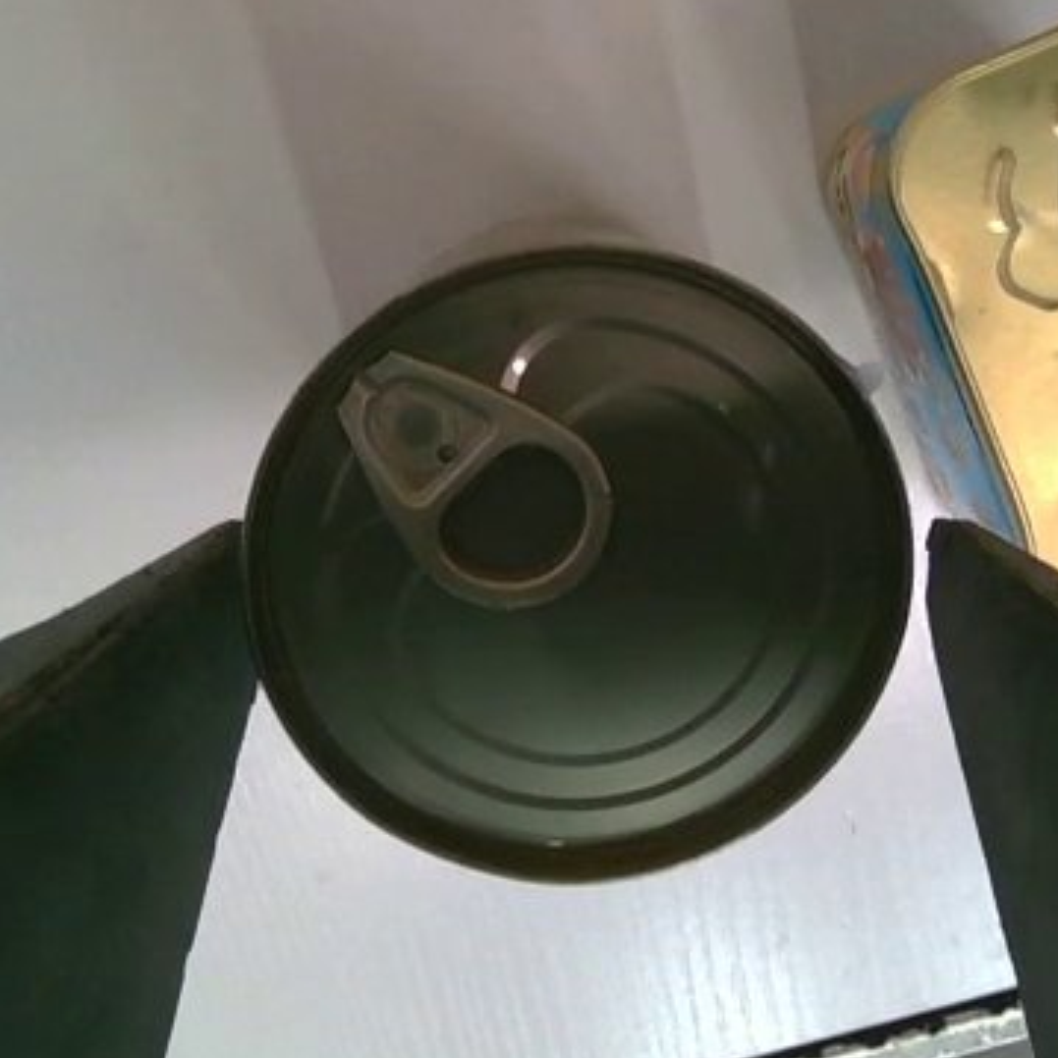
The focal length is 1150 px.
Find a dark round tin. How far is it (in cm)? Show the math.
Location: (605, 720)
Edge pixels: (252, 610), (905, 516)
Span in pixels = √((905 − 252)² + (610 − 516)²) = 660 px
True span ≈ 7.4 cm
Distance from the camera = focal length × true span / span in pixels = 1150 × 7.4 / 660 = 12.9 cm
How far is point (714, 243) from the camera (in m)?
0.228
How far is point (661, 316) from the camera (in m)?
0.123
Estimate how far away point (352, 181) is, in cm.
22.1
